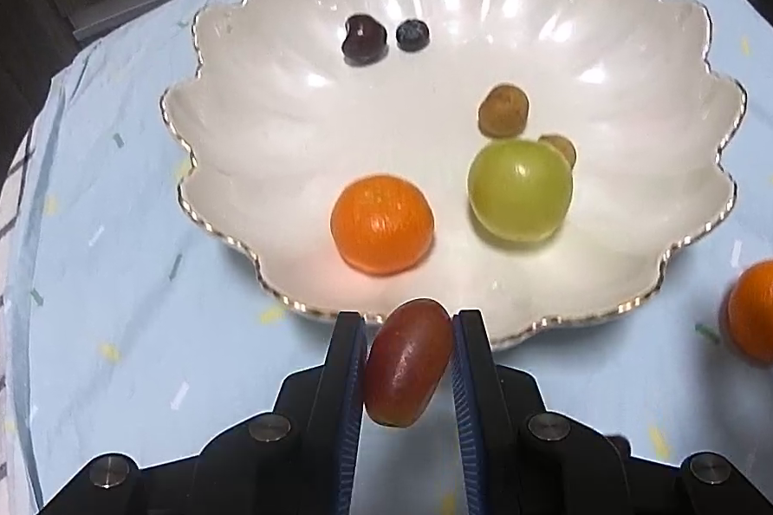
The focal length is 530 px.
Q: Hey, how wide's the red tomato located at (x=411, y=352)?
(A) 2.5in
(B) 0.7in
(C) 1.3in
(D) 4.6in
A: (B)
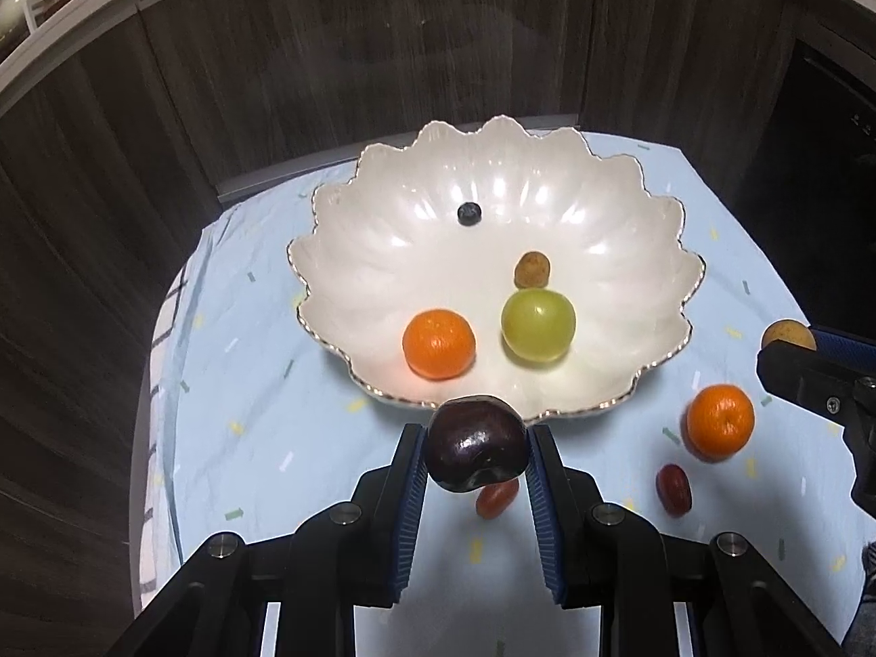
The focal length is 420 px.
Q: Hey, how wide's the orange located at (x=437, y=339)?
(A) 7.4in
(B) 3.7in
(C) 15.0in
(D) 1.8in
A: (D)
